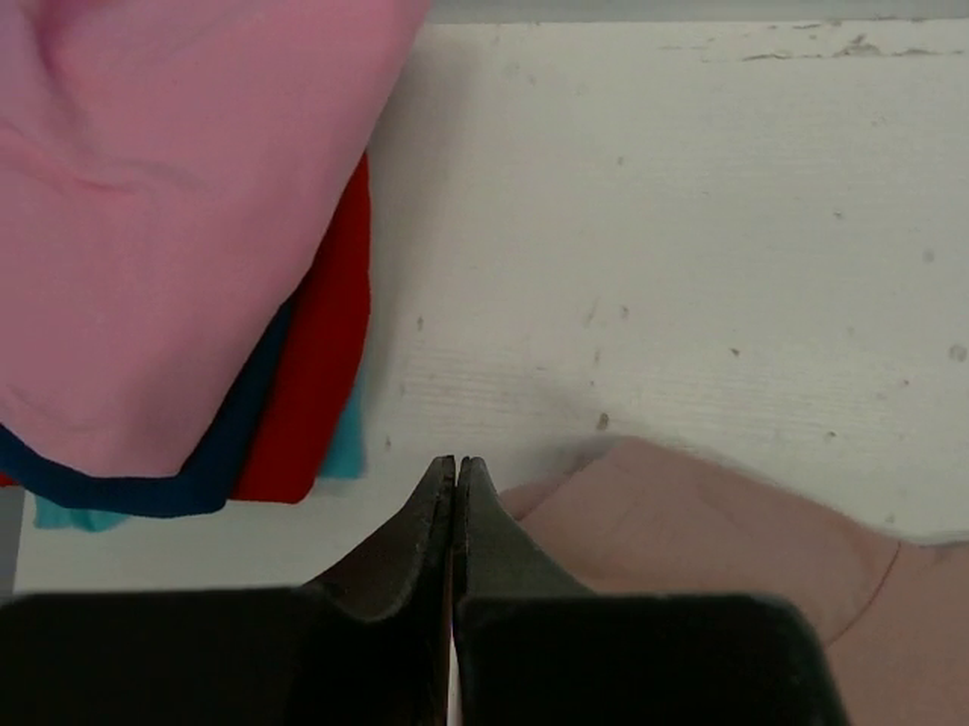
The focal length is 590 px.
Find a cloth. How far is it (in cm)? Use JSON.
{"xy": [651, 521], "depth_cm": 27.7}
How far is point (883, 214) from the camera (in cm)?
27.3
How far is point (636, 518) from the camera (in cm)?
27.8
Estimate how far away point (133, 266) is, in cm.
20.5
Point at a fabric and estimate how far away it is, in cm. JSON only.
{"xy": [330, 313], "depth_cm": 26.1}
